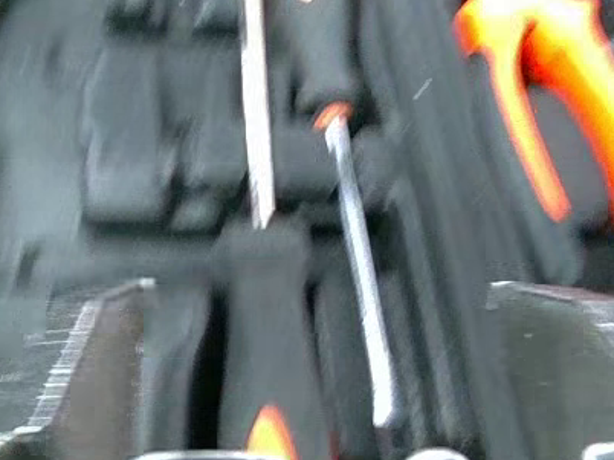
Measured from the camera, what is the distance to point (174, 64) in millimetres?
170

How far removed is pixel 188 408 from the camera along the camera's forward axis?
0.397ft

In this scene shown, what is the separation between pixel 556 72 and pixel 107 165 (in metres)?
0.131

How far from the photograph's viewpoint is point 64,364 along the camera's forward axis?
66mm

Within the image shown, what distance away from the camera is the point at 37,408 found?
6.0 centimetres

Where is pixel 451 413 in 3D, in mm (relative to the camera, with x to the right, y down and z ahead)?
(29, 38, 122)

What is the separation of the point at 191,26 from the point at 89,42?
0.031 metres

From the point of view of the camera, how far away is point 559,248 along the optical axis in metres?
0.146

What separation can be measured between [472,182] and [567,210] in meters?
0.030

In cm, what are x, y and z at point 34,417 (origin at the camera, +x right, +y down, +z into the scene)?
(-2.8, 1.9, 5.9)

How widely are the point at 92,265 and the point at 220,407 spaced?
4.7 cm

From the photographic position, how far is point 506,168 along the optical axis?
15.5cm

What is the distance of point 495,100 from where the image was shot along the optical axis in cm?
16.7

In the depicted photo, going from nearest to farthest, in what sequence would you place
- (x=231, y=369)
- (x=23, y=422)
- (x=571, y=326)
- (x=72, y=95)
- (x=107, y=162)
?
(x=23, y=422), (x=571, y=326), (x=231, y=369), (x=107, y=162), (x=72, y=95)

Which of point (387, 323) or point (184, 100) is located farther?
point (184, 100)

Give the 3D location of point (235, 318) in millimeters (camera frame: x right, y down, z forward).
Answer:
(-15, 19, 127)

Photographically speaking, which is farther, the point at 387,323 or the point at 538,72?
the point at 538,72

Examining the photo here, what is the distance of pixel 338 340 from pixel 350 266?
0.063 feet

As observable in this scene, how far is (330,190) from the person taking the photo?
0.153m

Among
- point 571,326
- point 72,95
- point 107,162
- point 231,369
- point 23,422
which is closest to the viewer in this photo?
point 23,422

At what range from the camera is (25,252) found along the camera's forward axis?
0.144m

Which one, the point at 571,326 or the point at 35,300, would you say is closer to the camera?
the point at 571,326
